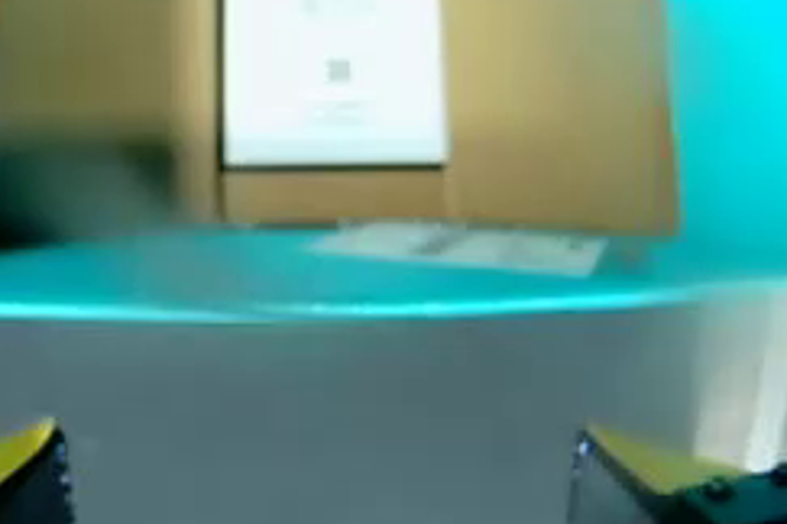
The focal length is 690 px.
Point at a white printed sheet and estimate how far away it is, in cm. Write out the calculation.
Pixel: (335, 21)
Edges: (225, 17), (438, 17)
Span in the image = 438 − 225 = 213 px
Physical span ≈ 11.1 cm
Depth = focal length × physical span ÷ span in the image = 690 × 11.1 ÷ 213 = 36.0 cm
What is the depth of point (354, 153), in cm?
34.5
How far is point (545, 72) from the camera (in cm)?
34.3
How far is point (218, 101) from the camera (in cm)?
34.4
